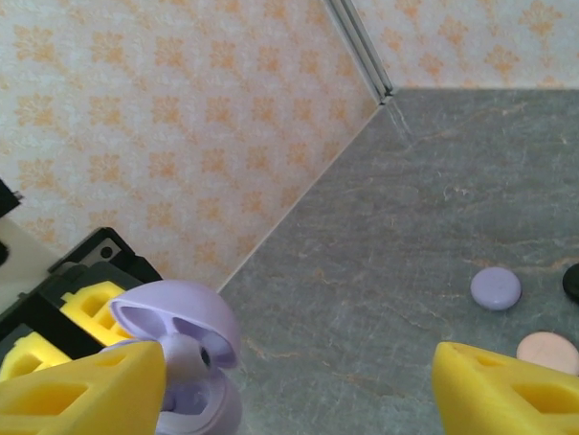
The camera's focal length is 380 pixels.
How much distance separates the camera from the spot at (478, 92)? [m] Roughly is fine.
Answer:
Approximately 0.65 metres.
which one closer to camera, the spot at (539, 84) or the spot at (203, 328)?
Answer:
The spot at (203, 328).
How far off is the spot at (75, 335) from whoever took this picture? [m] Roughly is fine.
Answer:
Approximately 0.17 metres.
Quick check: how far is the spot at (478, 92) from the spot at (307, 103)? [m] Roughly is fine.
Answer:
Approximately 0.33 metres.
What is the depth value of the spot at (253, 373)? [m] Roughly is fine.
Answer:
Approximately 0.54 metres.
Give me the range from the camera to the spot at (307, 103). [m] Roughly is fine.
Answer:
Approximately 0.80 metres.
